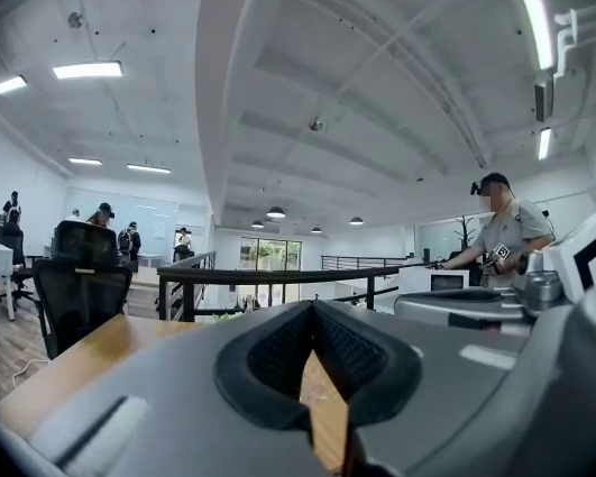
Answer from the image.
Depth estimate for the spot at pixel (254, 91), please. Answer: 2.29m
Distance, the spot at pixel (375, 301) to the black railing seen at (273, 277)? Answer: 1.06m
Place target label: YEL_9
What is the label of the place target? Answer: The place target's label is YEL_9.
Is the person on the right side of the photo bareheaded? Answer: No, they are wearing a cap.
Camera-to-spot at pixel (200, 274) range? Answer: 0.91m
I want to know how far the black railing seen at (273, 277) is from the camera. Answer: 1.09m
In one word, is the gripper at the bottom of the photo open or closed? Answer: Open
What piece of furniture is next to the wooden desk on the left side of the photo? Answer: A black office chair is next to the wooden desk.
